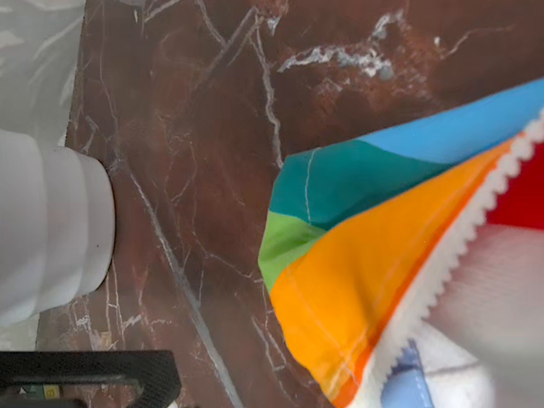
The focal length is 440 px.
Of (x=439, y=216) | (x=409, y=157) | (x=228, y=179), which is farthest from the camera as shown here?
(x=228, y=179)

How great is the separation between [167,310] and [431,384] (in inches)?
6.17

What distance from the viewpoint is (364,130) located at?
0.145m

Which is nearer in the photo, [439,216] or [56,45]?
[439,216]

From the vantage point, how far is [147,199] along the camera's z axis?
0.864 feet

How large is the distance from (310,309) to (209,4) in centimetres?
15.3

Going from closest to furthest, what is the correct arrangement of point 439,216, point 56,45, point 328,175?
point 439,216, point 328,175, point 56,45

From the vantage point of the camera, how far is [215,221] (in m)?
0.211

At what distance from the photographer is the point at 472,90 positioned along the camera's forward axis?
0.116 m

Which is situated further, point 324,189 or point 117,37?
point 117,37

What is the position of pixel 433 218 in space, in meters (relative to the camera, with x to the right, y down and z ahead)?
(0.036, 0.003, 0.095)

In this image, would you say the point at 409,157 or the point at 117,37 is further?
the point at 117,37

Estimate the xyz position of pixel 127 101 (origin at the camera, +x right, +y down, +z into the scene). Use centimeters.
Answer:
(-9.2, -6.3, 28.7)

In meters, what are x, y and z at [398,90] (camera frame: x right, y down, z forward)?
(0.040, -0.034, 0.135)

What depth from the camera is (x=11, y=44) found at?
38.7 cm

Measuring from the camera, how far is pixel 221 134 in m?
0.208

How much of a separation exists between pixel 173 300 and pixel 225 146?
0.086 m

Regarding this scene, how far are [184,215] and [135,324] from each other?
82 millimetres

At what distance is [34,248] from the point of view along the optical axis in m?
0.256

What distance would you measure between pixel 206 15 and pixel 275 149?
0.282 feet

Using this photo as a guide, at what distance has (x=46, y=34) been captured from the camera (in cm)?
39.9

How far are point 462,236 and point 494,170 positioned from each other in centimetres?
1.4

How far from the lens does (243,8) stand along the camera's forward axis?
7.70 inches
